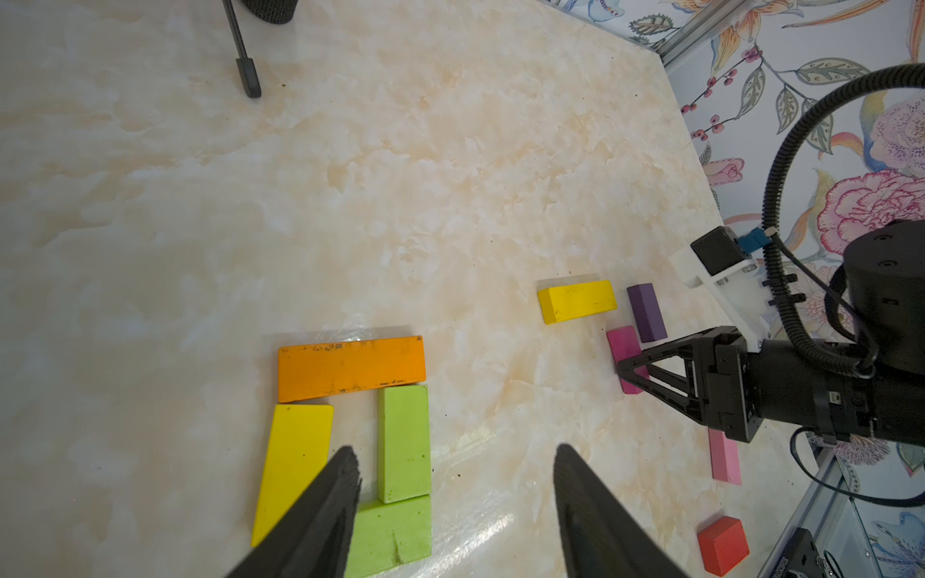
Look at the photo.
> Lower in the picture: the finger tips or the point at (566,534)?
the point at (566,534)
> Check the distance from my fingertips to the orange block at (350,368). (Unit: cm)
11.8 cm
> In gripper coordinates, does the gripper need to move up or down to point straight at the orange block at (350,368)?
down
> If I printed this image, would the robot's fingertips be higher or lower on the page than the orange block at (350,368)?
lower
